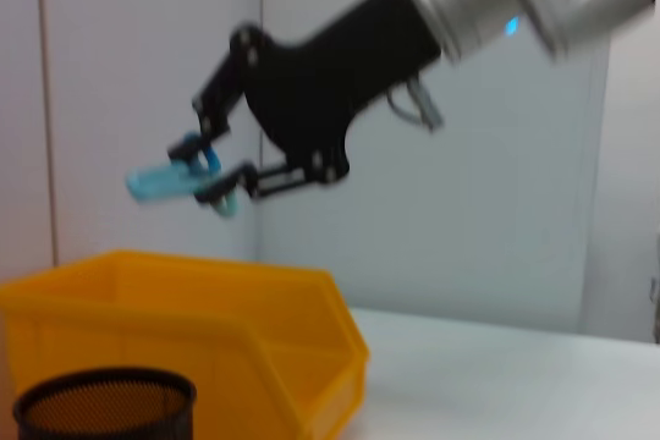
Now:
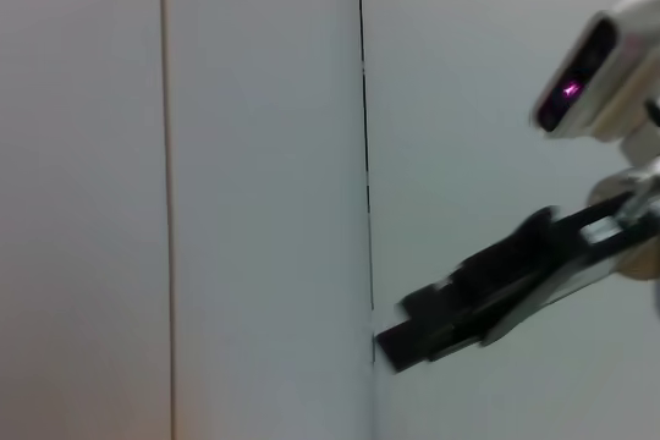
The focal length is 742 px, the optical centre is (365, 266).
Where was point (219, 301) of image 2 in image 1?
[99, 89]
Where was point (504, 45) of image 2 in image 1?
out of view
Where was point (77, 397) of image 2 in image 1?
out of view
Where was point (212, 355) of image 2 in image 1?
[93, 150]
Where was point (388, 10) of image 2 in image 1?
out of view
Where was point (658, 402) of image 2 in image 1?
[535, 219]
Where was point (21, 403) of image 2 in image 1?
out of view
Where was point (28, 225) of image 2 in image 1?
out of view
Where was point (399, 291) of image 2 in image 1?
hidden
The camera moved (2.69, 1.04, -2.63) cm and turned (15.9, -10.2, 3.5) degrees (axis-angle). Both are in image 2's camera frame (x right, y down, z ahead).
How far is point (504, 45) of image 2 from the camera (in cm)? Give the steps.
Match in image 1: out of view, so can't triangulate
Depth by eye ≈ 89.2 cm
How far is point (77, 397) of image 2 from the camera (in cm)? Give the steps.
Match in image 1: out of view, so can't triangulate
Depth by eye ≈ 50.5 cm
